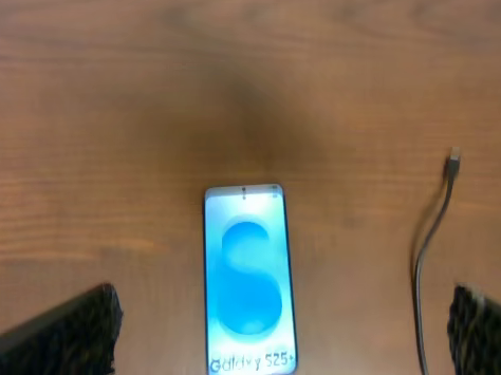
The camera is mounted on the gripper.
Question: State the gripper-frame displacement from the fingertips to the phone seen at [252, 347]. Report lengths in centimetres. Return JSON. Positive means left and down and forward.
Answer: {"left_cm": 3.2, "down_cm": 17.2, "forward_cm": 12.4}

